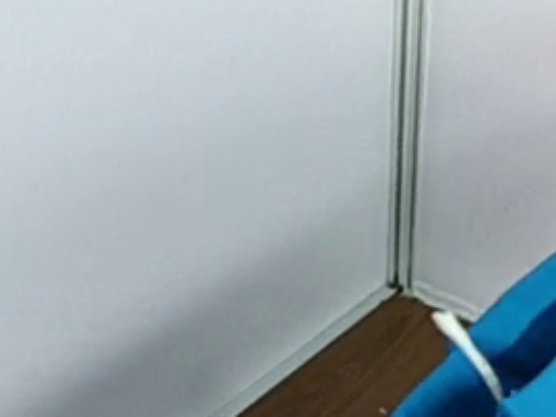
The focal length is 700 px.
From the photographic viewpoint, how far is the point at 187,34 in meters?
0.64

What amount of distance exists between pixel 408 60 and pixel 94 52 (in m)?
0.47

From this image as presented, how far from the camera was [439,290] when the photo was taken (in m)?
1.01

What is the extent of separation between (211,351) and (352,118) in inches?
13.13

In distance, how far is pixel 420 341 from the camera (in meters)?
0.88

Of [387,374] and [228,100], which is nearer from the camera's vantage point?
[228,100]

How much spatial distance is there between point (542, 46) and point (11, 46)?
0.58m

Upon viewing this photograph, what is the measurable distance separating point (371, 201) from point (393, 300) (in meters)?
0.15

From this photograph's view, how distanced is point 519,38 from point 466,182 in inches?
8.68

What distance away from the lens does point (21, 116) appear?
0.54 meters

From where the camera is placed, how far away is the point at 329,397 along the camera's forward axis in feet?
2.61

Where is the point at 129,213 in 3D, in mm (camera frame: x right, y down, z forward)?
(-139, 3, 644)

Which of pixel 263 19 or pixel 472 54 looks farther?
pixel 472 54

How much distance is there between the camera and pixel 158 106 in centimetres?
64.1

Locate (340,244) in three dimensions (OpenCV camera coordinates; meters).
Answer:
(0.082, 0.048, 0.912)

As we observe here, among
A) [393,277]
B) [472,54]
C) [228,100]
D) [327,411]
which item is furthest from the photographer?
[393,277]

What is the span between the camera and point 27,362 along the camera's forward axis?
1.940 feet

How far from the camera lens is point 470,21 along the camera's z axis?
835 millimetres

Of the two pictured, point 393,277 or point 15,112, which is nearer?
point 15,112

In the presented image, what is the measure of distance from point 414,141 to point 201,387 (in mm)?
443

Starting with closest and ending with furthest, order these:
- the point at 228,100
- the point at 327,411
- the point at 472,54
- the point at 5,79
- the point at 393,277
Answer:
the point at 5,79 < the point at 228,100 < the point at 327,411 < the point at 472,54 < the point at 393,277

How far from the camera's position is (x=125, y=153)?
627mm

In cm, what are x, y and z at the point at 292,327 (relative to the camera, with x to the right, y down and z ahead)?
(1.8, 15.1, 87.9)
